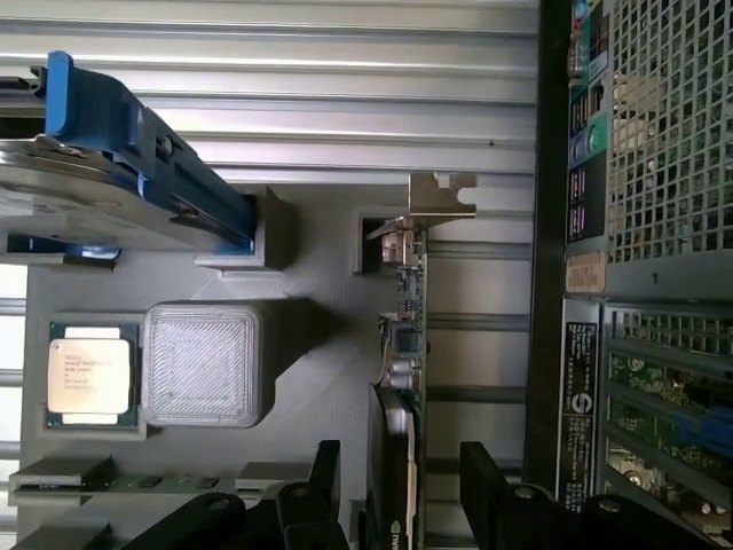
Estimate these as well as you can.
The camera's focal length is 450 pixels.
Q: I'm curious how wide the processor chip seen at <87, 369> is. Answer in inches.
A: ~1.6 in
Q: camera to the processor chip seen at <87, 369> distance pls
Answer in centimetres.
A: ~22.7 cm
